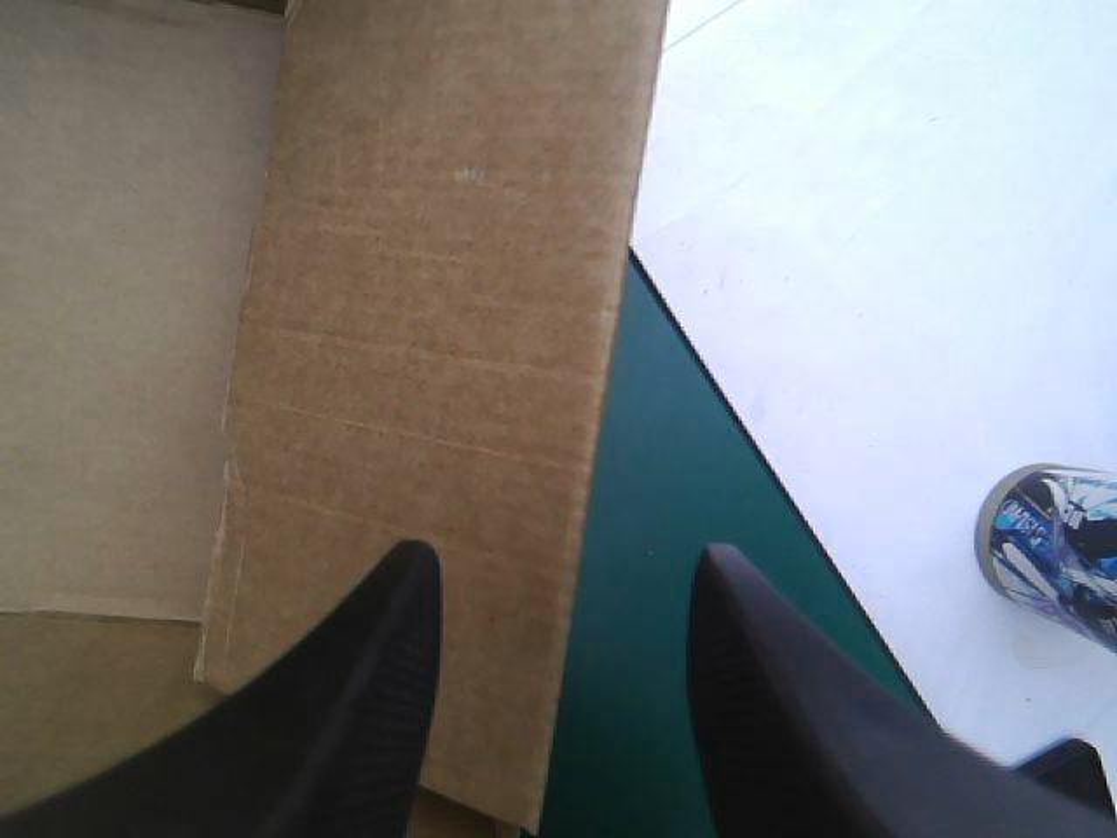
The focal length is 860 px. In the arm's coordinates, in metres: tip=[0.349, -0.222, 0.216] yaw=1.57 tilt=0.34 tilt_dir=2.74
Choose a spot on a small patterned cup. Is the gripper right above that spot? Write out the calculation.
Small patterned cup: pixel (1056, 533)
Spot straight below the gripper: (492, 456)
Error right in the image: about 0.176 m
Error up in the image: about -0.020 m
Image right, in the arm's axes = (cos(yaw), sin(yaw)) = (cos(1.57), sin(1.57)) = (0.001, 1.000)
Image up, in the arm's axes = (-sin(yaw), cos(yaw)) = (-1.000, 0.001)
Move = error right * image right + error up * image up = 0.176 * (0.001, 1.000) + (-0.020) * (-1.000, 0.001) = (0.020, 0.176) m
Target = tip + move = (0.349, -0.222) + (0.020, 0.176) = (0.369, -0.046) m
Length of the move = sqrt(0.020^2 + 0.176^2) = 0.177 m
Lined up (within 0.02 m)? 0.177 >= 0.02, so no
